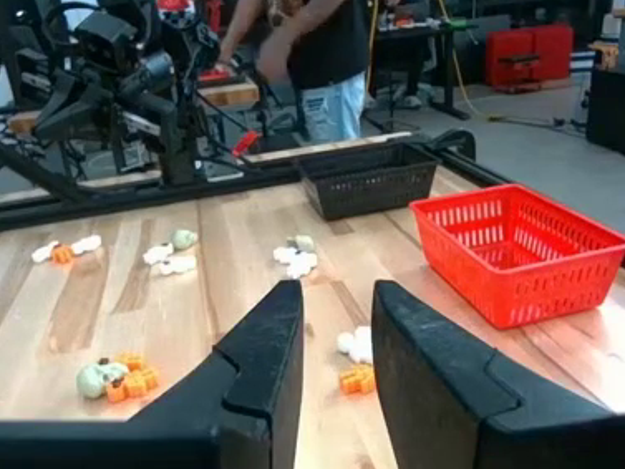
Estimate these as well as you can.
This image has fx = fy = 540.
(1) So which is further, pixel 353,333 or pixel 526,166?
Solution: pixel 526,166
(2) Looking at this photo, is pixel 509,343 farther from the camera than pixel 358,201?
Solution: no
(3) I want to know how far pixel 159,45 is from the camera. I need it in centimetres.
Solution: 63.1
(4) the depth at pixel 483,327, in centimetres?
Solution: 40.5
